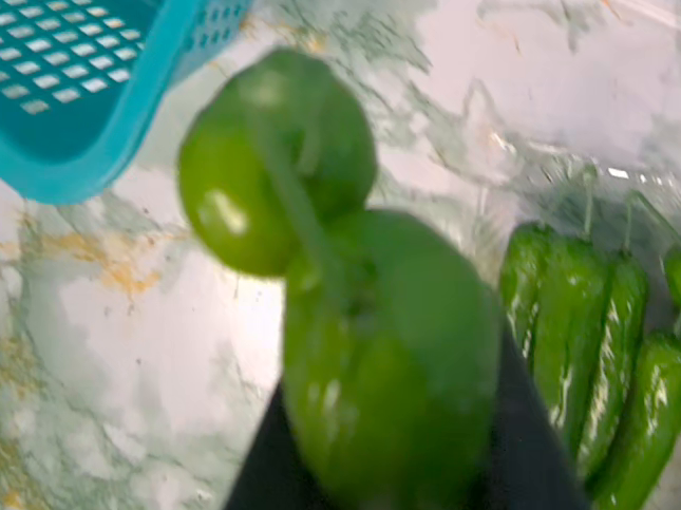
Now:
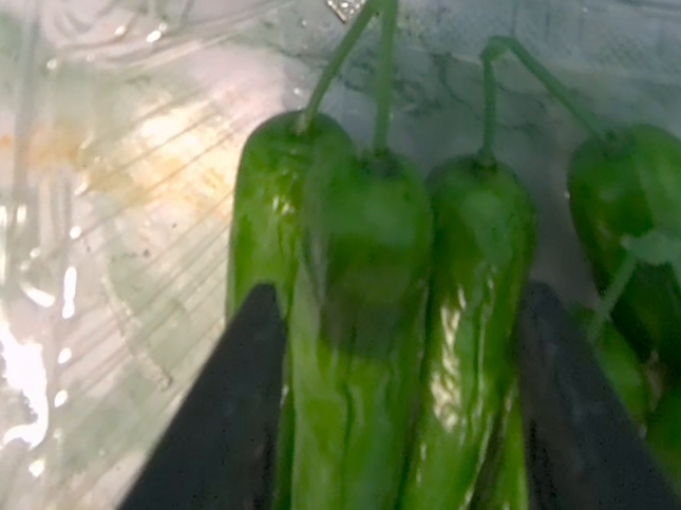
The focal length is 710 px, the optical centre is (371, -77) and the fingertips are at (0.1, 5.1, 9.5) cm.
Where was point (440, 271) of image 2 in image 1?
[607, 297]
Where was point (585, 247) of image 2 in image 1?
[671, 293]
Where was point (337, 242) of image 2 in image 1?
[564, 276]
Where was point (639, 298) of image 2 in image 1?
out of view
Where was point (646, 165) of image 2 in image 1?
out of view
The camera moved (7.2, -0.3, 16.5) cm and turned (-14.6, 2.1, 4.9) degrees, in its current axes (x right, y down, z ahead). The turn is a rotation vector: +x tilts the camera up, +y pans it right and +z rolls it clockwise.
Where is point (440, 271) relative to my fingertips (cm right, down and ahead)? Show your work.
Match in image 1: (607, 297)
Lens distortion: small, but non-square pixels can throw off triangulation
Depth ≈ 11.1 cm
Right of the camera ≈ 1.1 cm
Down from the camera ≈ 5.1 cm
From the fingertips = (right, down, depth) - fingertips = (1.1, 5.1, 11.1) - (0.1, 5.1, 9.5) = (1.0, 0.0, 1.6) cm
Between the fingers? maybe
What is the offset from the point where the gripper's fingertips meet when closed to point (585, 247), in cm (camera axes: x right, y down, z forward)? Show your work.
Match in image 1: (671, 293)
Lens distortion: small, but non-square pixels can throw off triangulation
Depth ≈ 12.2 cm
Right of the camera ≈ 3.7 cm
Down from the camera ≈ 5.2 cm
From the fingertips = (right, down, depth) - fingertips = (3.7, 5.2, 12.2) - (0.1, 5.1, 9.5) = (3.6, 0.1, 2.7) cm
Between the fingers? no
